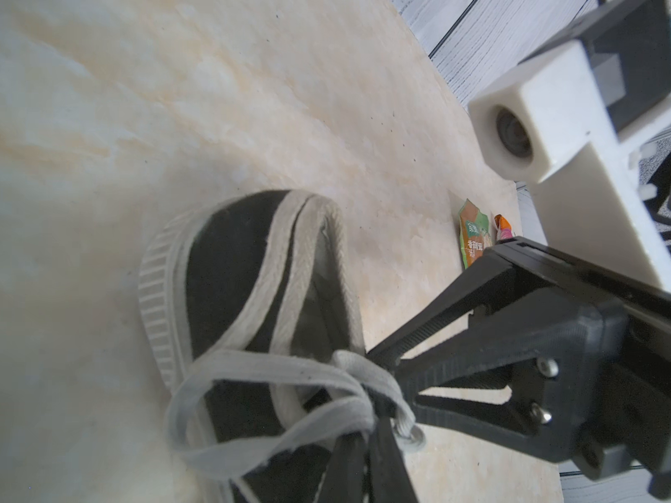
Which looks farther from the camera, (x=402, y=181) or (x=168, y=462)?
(x=402, y=181)

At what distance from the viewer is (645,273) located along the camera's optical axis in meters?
0.081

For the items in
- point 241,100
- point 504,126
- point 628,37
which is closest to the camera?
point 628,37

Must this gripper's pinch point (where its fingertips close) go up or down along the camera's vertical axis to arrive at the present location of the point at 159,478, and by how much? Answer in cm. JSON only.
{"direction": "down", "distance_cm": 3.1}

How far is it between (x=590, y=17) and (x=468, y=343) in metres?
0.093

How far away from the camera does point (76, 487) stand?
10.1 cm

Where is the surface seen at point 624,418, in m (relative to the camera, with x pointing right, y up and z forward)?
(0.093, -0.050, 0.081)

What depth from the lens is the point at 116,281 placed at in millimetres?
121

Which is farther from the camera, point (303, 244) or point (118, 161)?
point (118, 161)

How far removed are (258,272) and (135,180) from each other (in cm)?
9.2

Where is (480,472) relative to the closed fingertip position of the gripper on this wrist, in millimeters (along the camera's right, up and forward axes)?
(155, -176, 199)

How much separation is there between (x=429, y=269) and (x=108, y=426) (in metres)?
0.274

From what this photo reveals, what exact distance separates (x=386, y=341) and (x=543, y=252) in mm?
78

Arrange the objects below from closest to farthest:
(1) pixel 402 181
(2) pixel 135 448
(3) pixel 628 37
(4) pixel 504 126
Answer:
(3) pixel 628 37
(4) pixel 504 126
(2) pixel 135 448
(1) pixel 402 181

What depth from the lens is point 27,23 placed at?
0.124 meters

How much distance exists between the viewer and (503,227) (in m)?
0.469

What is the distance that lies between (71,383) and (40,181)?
70 millimetres

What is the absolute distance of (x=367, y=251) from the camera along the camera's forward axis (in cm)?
23.5

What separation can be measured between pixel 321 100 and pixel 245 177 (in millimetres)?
106

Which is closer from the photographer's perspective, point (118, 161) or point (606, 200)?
point (606, 200)

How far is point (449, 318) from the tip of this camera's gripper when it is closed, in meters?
0.053

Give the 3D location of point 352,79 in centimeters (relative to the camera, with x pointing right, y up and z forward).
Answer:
(1.8, 15.2, 27.6)

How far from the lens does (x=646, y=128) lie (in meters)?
0.071

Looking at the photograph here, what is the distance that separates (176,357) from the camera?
0.086m

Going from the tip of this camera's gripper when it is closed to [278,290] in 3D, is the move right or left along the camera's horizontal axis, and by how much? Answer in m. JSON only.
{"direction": "left", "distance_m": 0.023}

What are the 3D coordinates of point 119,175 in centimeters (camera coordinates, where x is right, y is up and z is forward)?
(-9.2, 3.0, 13.1)

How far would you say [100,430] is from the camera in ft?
0.354
